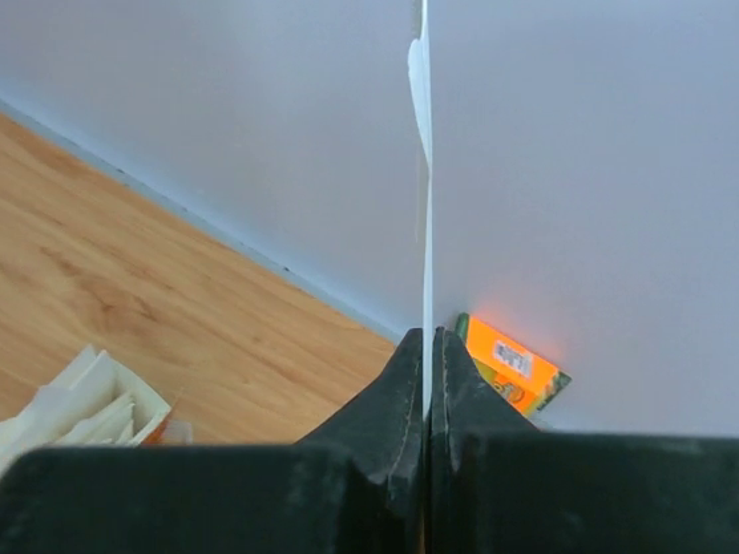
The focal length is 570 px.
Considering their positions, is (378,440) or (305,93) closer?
(378,440)

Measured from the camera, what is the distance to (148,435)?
0.381 meters

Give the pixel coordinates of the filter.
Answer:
[425, 153]

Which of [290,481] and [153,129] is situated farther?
[153,129]

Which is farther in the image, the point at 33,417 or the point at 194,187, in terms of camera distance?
the point at 194,187

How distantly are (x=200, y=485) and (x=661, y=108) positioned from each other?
54.4 cm

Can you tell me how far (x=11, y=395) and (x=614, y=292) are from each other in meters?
0.565

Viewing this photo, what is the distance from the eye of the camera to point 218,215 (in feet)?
2.318

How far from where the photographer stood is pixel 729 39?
43.2 centimetres

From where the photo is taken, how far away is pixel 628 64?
46.9 cm

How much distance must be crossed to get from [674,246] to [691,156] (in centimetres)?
9.8

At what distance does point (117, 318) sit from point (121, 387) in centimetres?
18.7

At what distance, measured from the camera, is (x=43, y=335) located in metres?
0.524

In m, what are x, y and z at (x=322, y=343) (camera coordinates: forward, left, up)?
(0.650, 0.051, -0.074)

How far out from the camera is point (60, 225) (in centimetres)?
61.0

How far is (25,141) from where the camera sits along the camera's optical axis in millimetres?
664

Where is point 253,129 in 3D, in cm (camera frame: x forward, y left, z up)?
(62.3, 12.2, 15.8)

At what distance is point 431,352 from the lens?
0.117 meters
